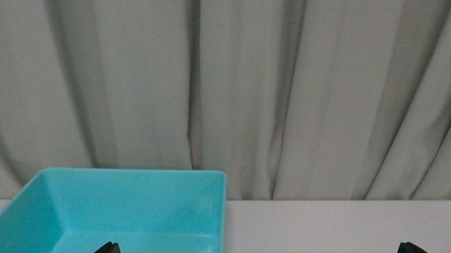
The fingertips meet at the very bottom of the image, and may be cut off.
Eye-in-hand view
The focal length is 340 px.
left/right distance from the fingertips to the teal bin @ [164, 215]
In inches, please.

3.4 inches to the left

What's the distance to the teal bin from the camera position? In inches, please.

18.3 inches

